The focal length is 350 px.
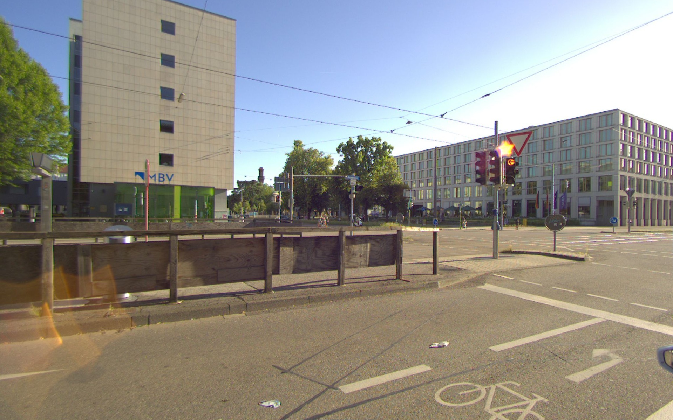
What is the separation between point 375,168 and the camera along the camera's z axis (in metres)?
64.2

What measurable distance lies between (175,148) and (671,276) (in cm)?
3836

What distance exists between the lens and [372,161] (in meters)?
66.1

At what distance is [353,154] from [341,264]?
59194 millimetres

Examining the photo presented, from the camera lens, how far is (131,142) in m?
34.2

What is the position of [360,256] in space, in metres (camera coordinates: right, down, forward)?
(0.42, 0.84, 6.83)

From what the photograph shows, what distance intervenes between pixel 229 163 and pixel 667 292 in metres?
37.8

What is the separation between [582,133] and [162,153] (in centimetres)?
8172

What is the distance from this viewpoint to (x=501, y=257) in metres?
10.9

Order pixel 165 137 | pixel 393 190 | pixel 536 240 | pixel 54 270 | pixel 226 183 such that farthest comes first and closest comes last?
pixel 393 190
pixel 226 183
pixel 165 137
pixel 536 240
pixel 54 270

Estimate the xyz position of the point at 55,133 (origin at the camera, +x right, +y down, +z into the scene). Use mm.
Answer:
(-22026, -5870, 26798)

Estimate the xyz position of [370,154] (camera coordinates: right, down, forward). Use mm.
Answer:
(6070, -10830, 66987)

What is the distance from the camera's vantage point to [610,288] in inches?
280

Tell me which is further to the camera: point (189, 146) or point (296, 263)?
point (189, 146)

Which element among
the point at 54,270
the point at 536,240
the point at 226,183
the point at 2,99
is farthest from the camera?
the point at 226,183

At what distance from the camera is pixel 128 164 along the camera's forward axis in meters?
34.0

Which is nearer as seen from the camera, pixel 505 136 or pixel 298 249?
pixel 298 249

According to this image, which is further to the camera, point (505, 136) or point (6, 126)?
point (6, 126)

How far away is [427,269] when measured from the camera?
8.34m

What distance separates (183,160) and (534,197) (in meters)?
73.0

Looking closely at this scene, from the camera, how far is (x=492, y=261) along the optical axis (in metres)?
10.3

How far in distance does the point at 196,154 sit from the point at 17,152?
1499 centimetres

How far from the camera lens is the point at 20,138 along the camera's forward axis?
85.6ft
